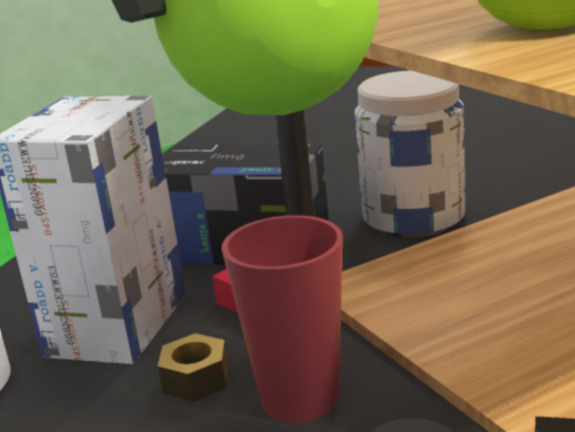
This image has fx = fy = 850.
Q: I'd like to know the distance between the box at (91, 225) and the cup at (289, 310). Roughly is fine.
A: 15 centimeters
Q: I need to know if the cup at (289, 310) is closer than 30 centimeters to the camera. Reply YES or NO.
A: NO
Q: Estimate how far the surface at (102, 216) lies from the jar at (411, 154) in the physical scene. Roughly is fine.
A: 25 centimeters
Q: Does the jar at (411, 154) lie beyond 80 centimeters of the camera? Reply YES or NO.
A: NO
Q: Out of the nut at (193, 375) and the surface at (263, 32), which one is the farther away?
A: The nut at (193, 375)
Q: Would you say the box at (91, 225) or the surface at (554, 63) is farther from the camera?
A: The box at (91, 225)
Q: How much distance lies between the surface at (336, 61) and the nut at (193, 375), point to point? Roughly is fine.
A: 31 centimeters
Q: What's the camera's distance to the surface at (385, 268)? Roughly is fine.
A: 62 centimeters
